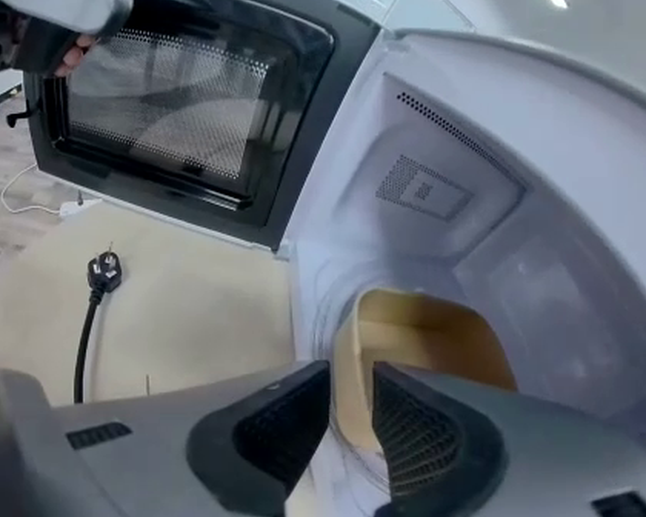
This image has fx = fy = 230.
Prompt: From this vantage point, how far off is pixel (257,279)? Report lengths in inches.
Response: Somewhere near 10.2 in.

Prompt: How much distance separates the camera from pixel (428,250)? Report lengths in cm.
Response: Close to 30.7 cm.

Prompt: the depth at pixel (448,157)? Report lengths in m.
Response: Maybe 0.192 m.

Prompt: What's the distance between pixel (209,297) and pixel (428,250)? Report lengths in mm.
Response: Roughly 279 mm.

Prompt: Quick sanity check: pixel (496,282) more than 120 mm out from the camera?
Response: Yes.

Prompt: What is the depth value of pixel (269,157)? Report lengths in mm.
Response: About 195 mm.

